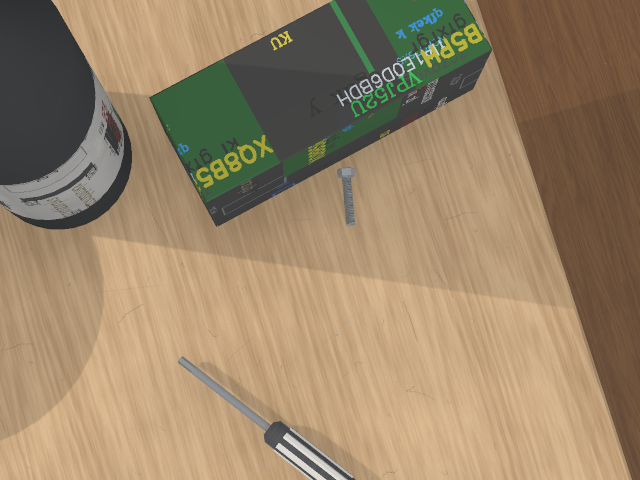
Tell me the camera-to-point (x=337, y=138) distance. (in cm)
Approx. 80.0 cm
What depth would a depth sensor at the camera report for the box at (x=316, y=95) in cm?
Approx. 78.5 cm
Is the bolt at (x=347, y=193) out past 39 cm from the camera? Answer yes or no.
Yes
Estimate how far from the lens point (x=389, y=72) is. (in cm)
Approx. 78.7 cm
